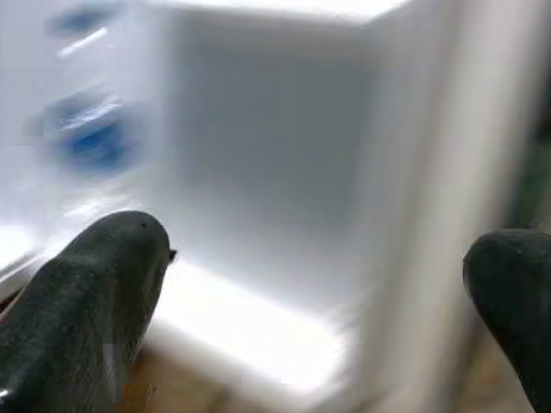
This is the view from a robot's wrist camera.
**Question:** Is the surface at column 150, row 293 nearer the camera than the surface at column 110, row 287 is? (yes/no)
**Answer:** no

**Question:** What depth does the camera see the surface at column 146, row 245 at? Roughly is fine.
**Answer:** 92 millimetres

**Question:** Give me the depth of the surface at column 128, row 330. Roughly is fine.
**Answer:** 82 millimetres

